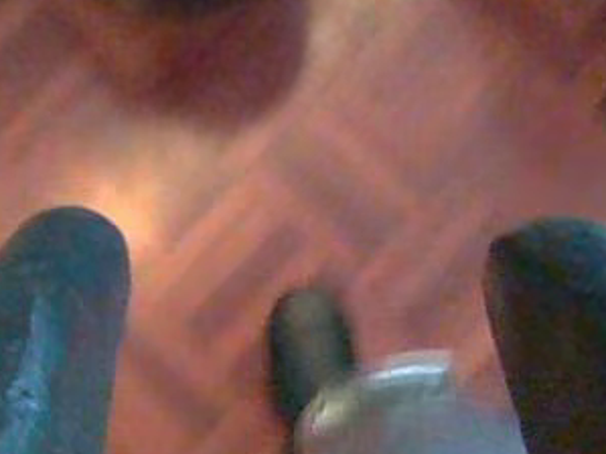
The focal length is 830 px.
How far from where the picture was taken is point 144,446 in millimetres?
624

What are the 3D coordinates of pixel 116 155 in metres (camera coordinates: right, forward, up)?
(-0.150, 0.647, 0.058)

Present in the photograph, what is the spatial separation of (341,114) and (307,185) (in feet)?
0.21

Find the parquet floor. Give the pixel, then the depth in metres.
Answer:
(471,67), 0.686 metres

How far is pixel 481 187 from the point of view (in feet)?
2.21

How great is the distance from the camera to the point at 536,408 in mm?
94

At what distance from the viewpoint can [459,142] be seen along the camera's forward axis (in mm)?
677

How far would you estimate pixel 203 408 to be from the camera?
63.4 centimetres

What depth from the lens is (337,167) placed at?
665 millimetres

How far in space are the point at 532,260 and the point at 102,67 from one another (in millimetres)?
605

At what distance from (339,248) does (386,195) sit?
0.188 feet

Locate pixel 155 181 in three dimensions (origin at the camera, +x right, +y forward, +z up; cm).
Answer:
(-11.9, 64.9, 3.7)

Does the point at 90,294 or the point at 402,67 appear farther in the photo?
the point at 402,67

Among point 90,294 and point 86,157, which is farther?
point 86,157

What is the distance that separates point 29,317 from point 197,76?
0.61 m

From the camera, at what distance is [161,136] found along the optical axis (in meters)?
0.65

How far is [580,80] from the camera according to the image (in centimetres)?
69.2

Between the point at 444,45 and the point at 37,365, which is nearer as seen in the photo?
the point at 37,365
